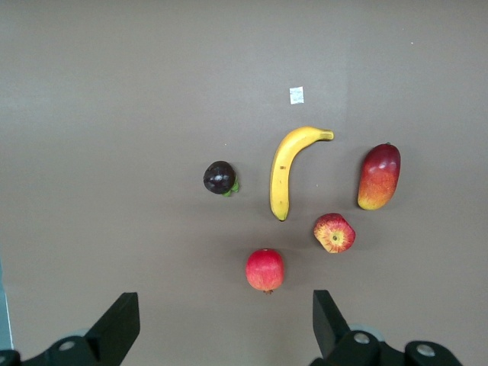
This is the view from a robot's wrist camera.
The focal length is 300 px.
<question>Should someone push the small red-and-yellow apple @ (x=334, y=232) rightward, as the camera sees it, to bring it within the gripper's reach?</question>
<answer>no</answer>
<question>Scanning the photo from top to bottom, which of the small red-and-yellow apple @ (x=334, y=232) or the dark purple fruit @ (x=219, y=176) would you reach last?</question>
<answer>the small red-and-yellow apple</answer>
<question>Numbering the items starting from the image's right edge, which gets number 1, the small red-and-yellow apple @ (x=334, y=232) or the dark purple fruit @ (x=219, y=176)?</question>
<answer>the small red-and-yellow apple</answer>
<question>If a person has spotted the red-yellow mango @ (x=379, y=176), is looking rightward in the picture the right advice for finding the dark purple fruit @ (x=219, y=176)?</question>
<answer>no</answer>
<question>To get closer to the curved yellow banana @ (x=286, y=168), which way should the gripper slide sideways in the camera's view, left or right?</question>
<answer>right</answer>
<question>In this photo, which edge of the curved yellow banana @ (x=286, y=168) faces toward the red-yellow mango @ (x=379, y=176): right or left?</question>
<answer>right</answer>
